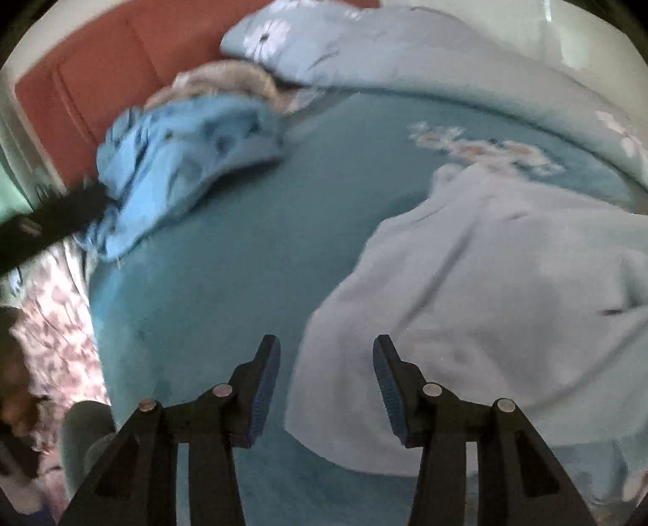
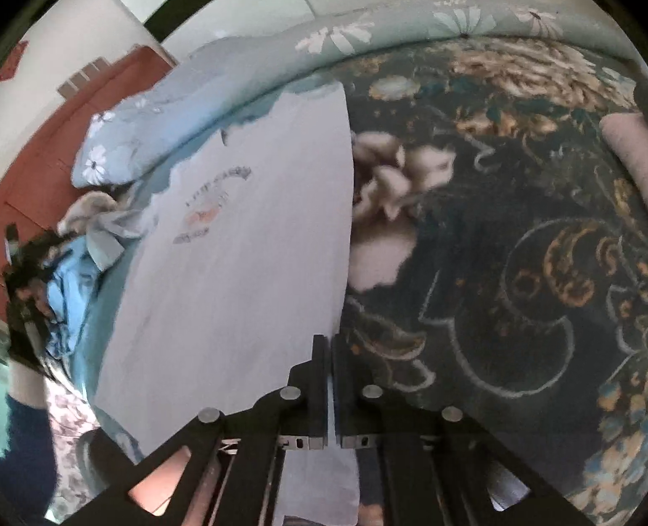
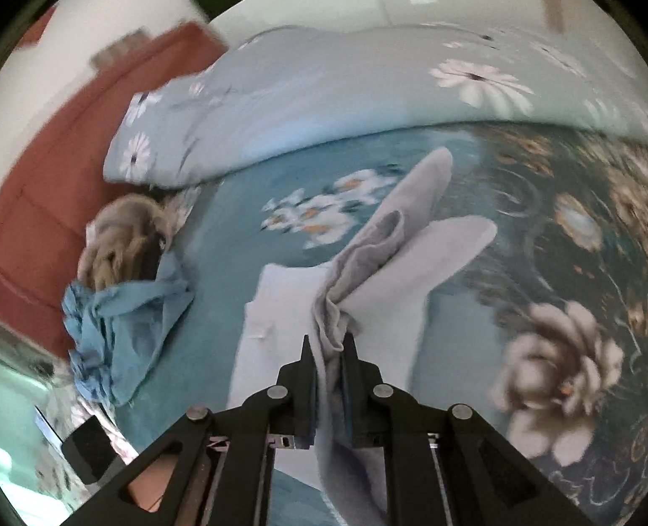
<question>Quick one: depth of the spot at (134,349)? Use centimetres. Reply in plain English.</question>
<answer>Measured from the camera, the spot at (134,349) is 35.5cm away.</answer>
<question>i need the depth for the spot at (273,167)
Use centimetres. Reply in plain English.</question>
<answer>In camera coordinates, the spot at (273,167) has a depth of 51.0cm.</answer>
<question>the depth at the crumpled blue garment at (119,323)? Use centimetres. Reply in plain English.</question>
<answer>The image puts the crumpled blue garment at (119,323) at a depth of 35.0cm.</answer>
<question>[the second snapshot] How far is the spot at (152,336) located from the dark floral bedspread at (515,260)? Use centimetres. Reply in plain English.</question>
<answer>The straight-line distance between the spot at (152,336) and the dark floral bedspread at (515,260) is 32.2cm.</answer>
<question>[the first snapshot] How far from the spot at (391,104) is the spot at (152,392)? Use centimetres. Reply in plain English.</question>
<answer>The actual distance between the spot at (152,392) and the spot at (391,104) is close to 53.6cm.</answer>
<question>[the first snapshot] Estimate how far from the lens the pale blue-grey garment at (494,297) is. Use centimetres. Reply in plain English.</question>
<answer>From the lens, the pale blue-grey garment at (494,297) is about 14.1cm away.</answer>
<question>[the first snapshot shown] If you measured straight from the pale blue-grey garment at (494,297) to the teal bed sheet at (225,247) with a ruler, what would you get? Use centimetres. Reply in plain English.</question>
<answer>distance from the pale blue-grey garment at (494,297) to the teal bed sheet at (225,247) is roughly 23.5cm</answer>
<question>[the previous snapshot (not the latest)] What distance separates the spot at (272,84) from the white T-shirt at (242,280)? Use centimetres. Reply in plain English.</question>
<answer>Measured point to point, the spot at (272,84) and the white T-shirt at (242,280) are 47.6cm apart.</answer>
